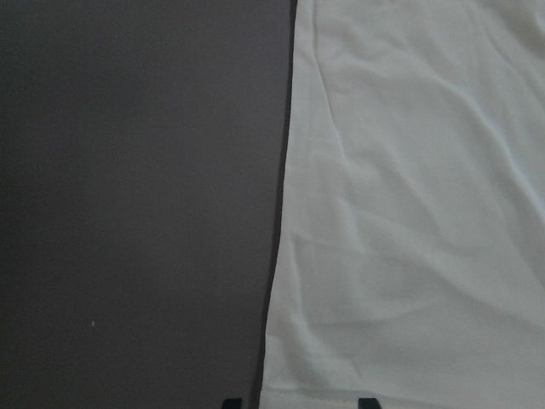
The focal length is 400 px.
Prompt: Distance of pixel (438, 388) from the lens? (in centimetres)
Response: Close to 18.7 cm.

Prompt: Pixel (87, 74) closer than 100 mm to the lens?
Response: No.

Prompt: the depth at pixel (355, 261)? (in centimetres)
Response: Somewhere near 19.1 cm.

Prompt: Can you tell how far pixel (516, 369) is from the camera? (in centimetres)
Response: Approximately 19.3 cm.

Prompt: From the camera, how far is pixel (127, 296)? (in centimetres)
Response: About 18.0 cm from the camera.

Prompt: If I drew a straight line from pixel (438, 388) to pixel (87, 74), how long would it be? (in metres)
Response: 0.226 m

